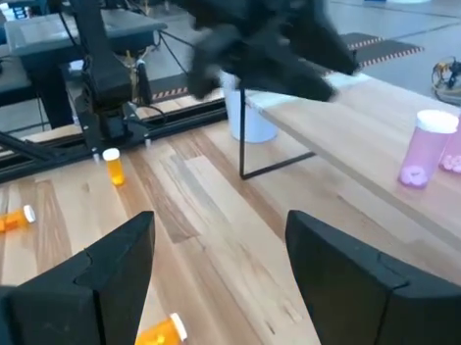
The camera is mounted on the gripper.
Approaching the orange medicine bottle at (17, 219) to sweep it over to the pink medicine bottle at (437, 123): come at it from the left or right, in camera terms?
left
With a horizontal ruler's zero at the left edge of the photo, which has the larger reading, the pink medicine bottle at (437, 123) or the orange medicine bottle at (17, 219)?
the pink medicine bottle
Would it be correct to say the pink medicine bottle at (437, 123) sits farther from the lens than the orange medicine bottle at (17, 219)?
no
